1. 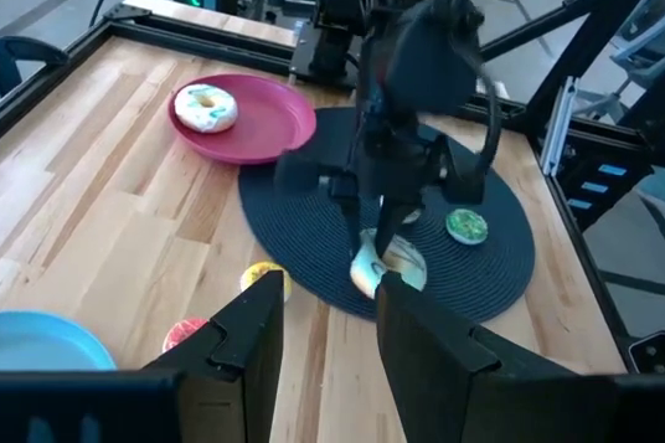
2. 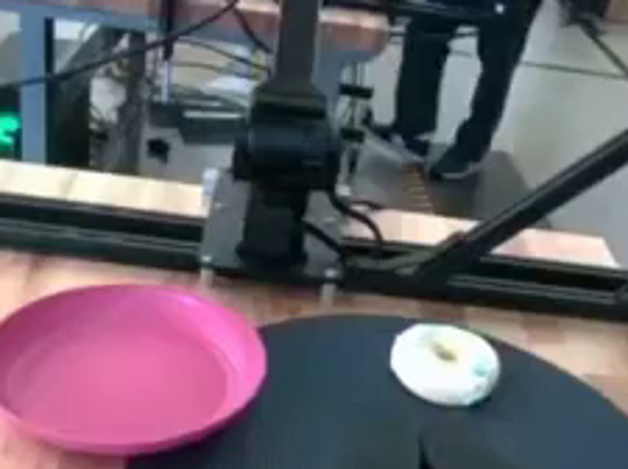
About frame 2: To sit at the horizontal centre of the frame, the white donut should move left.
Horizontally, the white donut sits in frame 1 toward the left.
